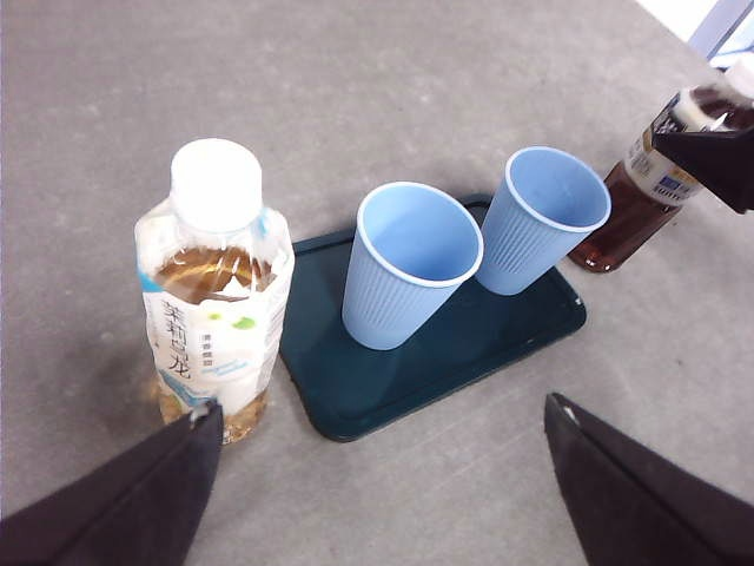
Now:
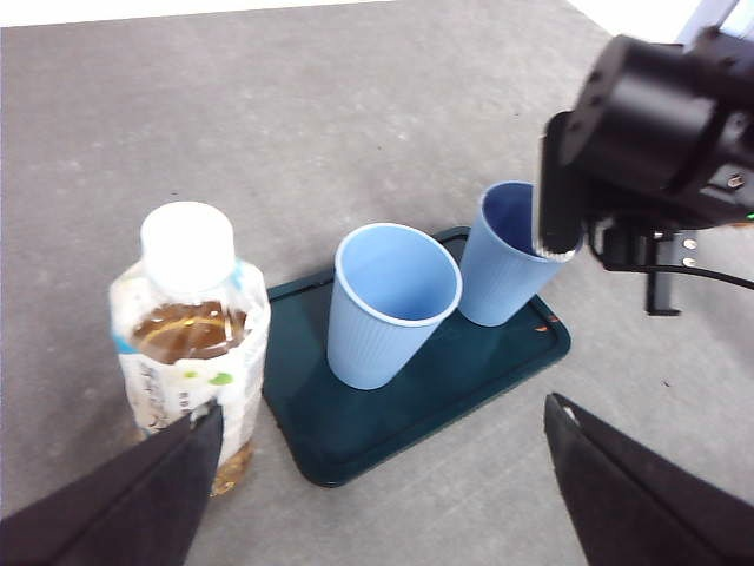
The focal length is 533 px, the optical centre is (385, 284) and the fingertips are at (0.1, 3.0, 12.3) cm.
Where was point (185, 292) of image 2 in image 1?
[212, 231]
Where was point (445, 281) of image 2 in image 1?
[467, 244]
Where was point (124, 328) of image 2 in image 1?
[149, 266]
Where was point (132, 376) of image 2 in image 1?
[155, 316]
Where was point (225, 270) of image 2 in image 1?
[252, 213]
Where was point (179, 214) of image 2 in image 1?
[210, 149]
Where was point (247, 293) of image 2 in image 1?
[273, 238]
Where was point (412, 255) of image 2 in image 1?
[435, 216]
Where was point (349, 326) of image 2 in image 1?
[367, 284]
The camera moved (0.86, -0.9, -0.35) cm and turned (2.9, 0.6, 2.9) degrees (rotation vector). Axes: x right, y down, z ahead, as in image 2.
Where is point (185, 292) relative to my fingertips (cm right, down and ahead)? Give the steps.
Same point in image 1: (212, 231)
Lens distortion: small
Corrected for the turn = (212, 231) rotated by (-2.9, -0.6, -2.9) degrees = (205, 267)
Parallax in y = 267 - 292 = -25 px
Pixels from centre = 267 - 284 = -17 px
Depth = (focal length * move down - pixels from centre * move ahead) / parallax = (533 * (-0.9) - (-17) * (-0.35)) / (-25) = (-479.7 - 5.95) / (-25) = -485.65 / (-25) = 19.4 cm
Right of the camera = (x - centre x) * depth / focal length = (185 - 385) * 19.4 / 533 = -7.3 cm
Down from the camera = (y - centre y) * depth / focal length = (292 - 284) * 19.4 / 533 = 0.3 cm
From the fingertips = (right, down, depth) - fingertips = (-7.3, 0.3, 19.4) - (0.1, 3.0, 12.3) = (-7.4, -2.7, 7.1) cm
Between the fingers? no
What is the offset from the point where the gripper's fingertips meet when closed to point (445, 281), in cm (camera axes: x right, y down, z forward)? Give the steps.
Same point in image 1: (467, 244)
Lens distortion: small, but the shift is too small to rely on once the turn is undone
Estimated depth: about 35.7 cm
Right of the camera = (x - centre x) * depth / focal length = (445 - 385) * 35.7 / 533 = 4.0 cm
Down from the camera = (y - centre y) * depth / focal length = (281 - 284) * 35.7 / 533 = -0.2 cm
From the fingertips = (right, down, depth) - fingertips = (4.0, -0.2, 35.7) - (0.1, 3.0, 12.3) = (3.9, -3.2, 23.4) cm
Between the fingers? no
